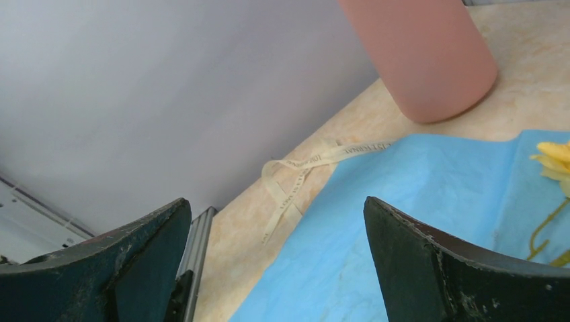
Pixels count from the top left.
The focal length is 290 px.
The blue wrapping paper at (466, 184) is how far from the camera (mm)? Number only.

285

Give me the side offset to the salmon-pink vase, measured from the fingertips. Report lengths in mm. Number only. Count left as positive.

-156

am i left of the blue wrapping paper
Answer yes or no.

yes

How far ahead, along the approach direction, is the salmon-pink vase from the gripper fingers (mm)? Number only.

227

